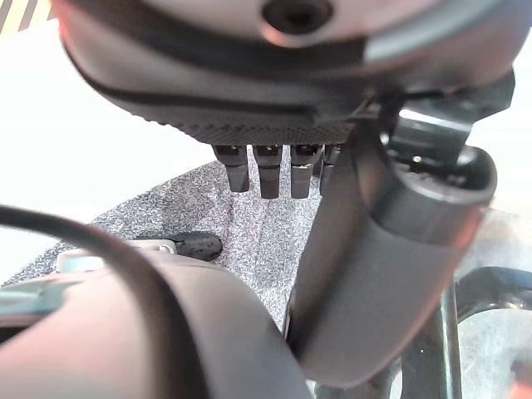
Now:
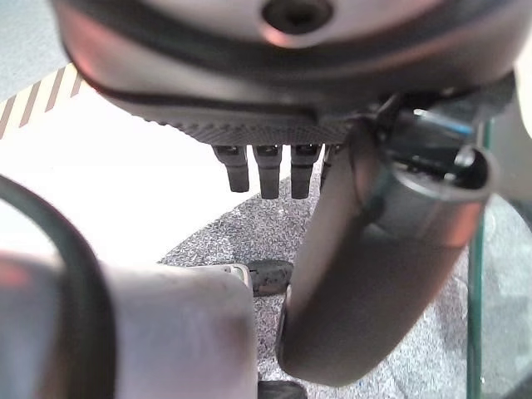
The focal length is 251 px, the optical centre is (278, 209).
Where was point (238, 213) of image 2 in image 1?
[169, 187]
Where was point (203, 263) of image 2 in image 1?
[131, 231]
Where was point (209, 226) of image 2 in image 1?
[139, 197]
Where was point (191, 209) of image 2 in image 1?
[120, 179]
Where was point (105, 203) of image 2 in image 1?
[22, 162]
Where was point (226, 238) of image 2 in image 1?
[156, 210]
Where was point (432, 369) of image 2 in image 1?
hidden
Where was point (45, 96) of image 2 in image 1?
out of view
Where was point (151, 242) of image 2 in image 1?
[75, 207]
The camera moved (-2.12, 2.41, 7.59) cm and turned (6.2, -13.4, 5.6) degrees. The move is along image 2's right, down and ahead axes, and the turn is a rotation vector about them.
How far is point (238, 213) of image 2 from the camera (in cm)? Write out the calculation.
In image 1: (169, 187)
Lens distortion: small
Corrected for the turn = (169, 187) rotated by (-6.2, 13.4, -5.6) degrees = (233, 222)
Parallax in y = 222 − 213 = 9 px, too small to triangulate
Depth by eye ≈ 55.7 cm
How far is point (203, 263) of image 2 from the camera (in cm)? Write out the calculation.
In image 1: (131, 231)
Lens distortion: small
Corrected for the turn = (131, 231) rotated by (-6.2, 13.4, -5.6) degrees = (203, 266)
Parallax in y = 266 − 263 = 3 px, too small to triangulate
Depth by eye ≈ 53.7 cm
